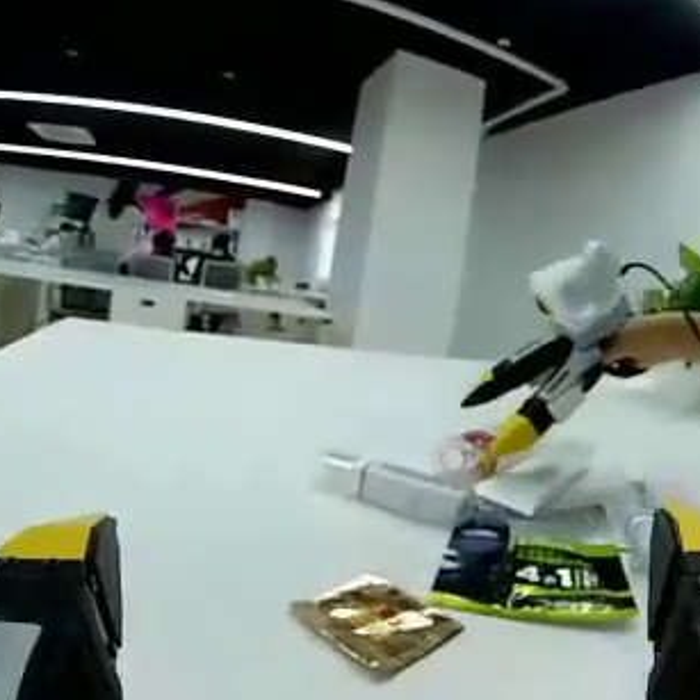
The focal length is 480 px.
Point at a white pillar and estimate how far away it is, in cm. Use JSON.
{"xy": [420, 112], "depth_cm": 321.6}
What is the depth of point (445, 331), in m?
3.393
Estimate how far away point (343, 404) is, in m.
0.640
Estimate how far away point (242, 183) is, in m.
5.361
